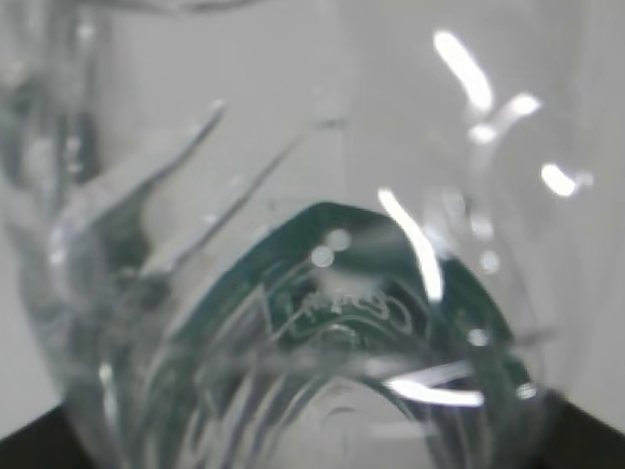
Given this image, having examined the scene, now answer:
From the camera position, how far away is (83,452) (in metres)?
0.07

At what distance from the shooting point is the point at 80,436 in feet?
0.23

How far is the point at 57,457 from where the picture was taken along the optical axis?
0.07 metres

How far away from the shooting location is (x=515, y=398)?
0.08m

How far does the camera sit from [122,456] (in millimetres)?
73

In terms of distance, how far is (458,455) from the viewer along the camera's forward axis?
9.6cm

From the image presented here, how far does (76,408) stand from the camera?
0.265 feet

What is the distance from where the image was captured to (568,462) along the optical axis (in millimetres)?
65

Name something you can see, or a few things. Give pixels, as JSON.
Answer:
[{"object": "green label", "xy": [335, 290]}]
